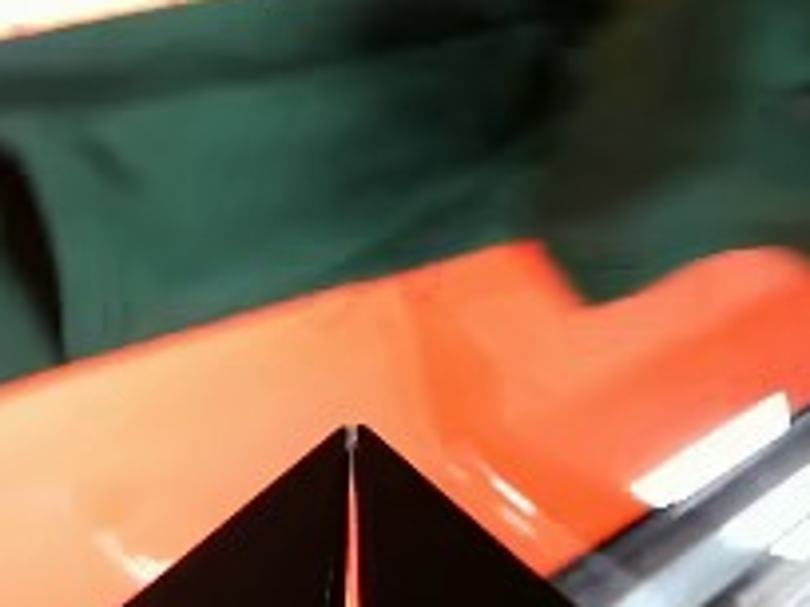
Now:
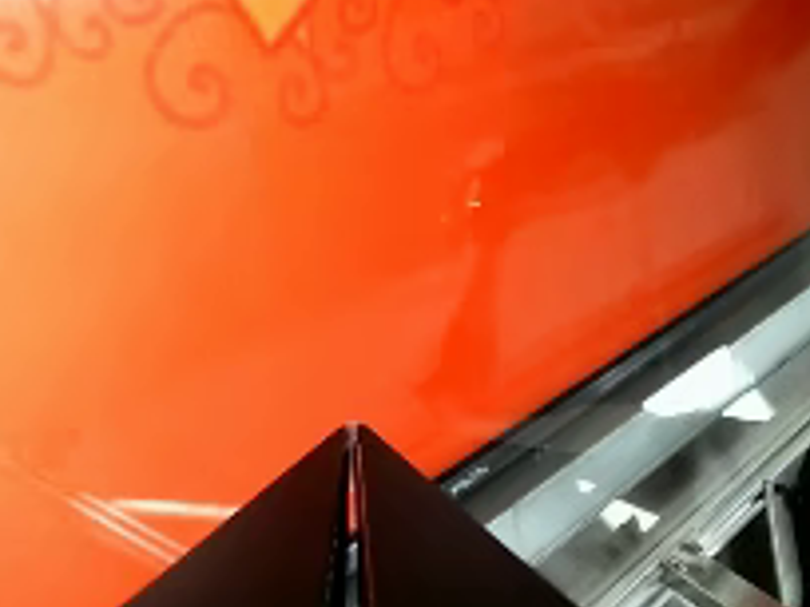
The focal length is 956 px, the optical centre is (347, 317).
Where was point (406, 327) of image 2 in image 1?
[455, 490]
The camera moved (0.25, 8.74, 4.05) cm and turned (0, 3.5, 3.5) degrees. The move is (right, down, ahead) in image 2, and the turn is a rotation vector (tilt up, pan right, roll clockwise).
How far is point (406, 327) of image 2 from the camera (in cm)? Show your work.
Same point in image 1: (455, 490)
Lens distortion: small
Without the rotation = (455, 490) rotated by (0, -3.5, -3.5) degrees = (407, 484)
Disparity in y = 484 − 327 = 157 px
Pixels from centre = 484 − 317 = 167 px
Depth = (focal length × move down − pixels from centre × move ahead) ÷ disparity = (956 × 8.74 − 167 × 4.05) ÷ 157 = (8355.44 − 676.35) ÷ 157 = 7679.09 ÷ 157 = 48.9 cm
